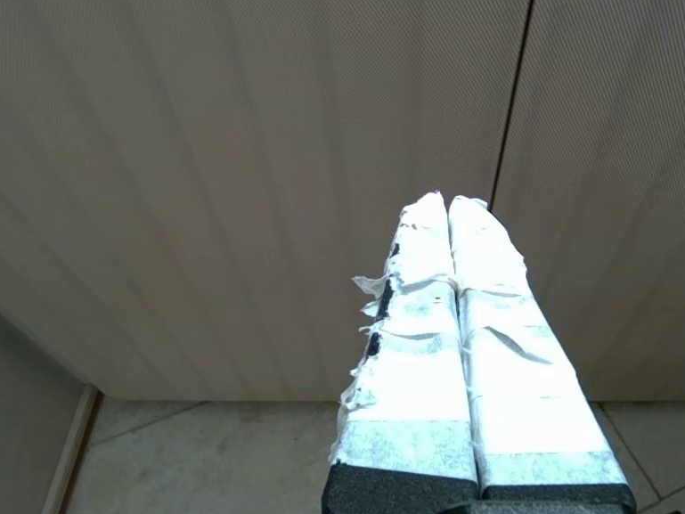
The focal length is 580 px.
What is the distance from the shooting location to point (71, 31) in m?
0.30

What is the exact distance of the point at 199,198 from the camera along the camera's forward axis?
0.40 metres

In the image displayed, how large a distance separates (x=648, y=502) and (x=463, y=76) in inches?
25.12

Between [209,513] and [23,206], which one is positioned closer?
[23,206]

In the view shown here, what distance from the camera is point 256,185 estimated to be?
1.274 feet

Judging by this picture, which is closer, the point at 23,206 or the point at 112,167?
the point at 112,167

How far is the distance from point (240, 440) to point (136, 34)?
593 mm

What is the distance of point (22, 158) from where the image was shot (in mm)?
384

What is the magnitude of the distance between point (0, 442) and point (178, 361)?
7.72 inches

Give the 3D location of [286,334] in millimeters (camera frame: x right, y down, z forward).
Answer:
(-53, 76, 577)

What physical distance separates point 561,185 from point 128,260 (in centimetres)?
33.3

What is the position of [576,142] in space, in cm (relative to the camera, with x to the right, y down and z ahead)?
(14.0, -6.8, 33.4)

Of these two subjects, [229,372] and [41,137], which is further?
[229,372]

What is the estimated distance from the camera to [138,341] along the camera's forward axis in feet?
1.99

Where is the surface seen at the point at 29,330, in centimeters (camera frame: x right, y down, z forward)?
(-30.6, 7.2, 60.4)

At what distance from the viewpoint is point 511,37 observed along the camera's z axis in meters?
0.28

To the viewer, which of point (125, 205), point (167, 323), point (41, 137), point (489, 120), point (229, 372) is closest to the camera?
point (489, 120)

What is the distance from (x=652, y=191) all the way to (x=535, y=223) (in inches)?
3.11

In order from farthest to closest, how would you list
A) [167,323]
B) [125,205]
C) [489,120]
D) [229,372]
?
[229,372] > [167,323] > [125,205] > [489,120]

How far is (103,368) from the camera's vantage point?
67.6 cm

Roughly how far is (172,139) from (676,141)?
11.82 inches

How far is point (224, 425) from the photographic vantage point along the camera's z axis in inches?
31.06

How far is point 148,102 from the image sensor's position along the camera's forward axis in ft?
1.10
